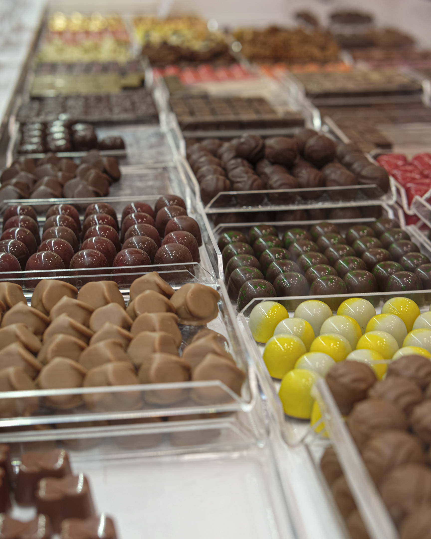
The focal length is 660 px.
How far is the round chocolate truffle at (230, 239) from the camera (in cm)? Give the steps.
Edges: (218, 245), (245, 235)
True size ≈ 2.4 cm
Size in the image = √((245 - 218)² + (245 - 235)²) = 29 px
Distance = focal length × true size / size in the image = 660 × 2.4 / 29 = 54.6 cm
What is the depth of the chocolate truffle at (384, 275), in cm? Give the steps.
Edges: (401, 265), (378, 289)
True size ≈ 2.5 cm
Size in the image = √((401 - 378)² + (289 - 265)²) = 33 px
Distance = focal length × true size / size in the image = 660 × 2.5 / 33 = 50.0 cm
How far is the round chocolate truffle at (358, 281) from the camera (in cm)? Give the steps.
Edges: (343, 281), (376, 281)
True size ≈ 2.4 cm
Size in the image = 376 - 343 = 33 px
Distance = focal length × true size / size in the image = 660 × 2.4 / 33 = 48.0 cm
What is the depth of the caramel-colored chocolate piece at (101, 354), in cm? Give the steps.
Edges: (78, 361), (126, 351)
True size ≈ 2.7 cm
Size in the image = √((126 - 78)² + (361 - 351)²) = 49 px
Distance = focal length × true size / size in the image = 660 × 2.7 / 49 = 36.4 cm
